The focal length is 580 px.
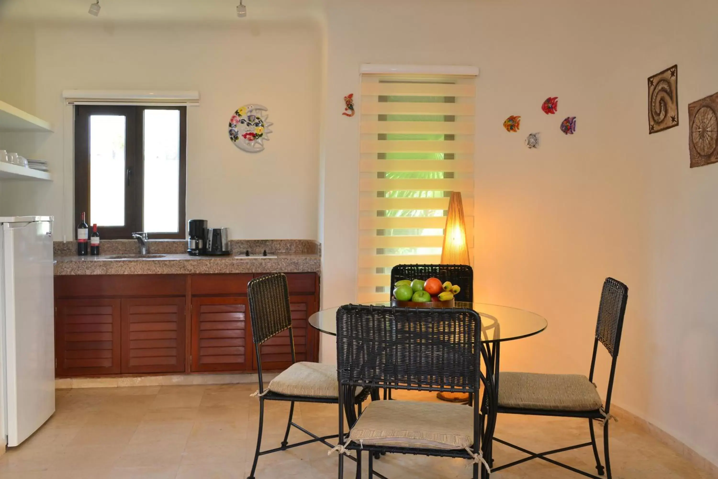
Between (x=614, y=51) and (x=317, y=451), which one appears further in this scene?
(x=614, y=51)

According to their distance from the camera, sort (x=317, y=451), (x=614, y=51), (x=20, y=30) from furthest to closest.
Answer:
(x=20, y=30) > (x=614, y=51) > (x=317, y=451)

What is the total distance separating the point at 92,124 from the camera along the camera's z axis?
13.8 feet

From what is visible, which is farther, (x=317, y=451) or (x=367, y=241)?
(x=367, y=241)

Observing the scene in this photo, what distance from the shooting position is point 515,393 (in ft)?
7.63

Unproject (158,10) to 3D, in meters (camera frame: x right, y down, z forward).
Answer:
(-1.34, -1.54, 3.88)

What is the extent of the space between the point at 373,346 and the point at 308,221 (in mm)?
2548

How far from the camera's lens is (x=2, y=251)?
268 cm

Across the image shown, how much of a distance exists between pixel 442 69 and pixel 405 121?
40 cm

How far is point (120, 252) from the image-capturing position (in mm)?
4188

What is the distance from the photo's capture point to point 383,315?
1871 mm

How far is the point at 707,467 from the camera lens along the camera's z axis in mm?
2629

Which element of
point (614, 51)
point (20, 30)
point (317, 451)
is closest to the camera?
point (317, 451)

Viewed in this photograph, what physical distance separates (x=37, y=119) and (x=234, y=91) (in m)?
1.31

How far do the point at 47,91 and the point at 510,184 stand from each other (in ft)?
10.8

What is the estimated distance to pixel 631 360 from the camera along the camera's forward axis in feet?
10.7

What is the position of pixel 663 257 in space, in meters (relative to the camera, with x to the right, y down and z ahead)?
(1.59, 0.09, 3.03)

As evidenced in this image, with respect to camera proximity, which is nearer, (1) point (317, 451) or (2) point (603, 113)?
(1) point (317, 451)

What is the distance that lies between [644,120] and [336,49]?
187 centimetres

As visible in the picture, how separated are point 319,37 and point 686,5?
237cm

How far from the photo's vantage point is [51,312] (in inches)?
125

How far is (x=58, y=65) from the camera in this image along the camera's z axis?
13.5ft

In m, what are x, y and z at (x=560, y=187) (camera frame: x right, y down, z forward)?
(1.27, -0.33, 3.66)
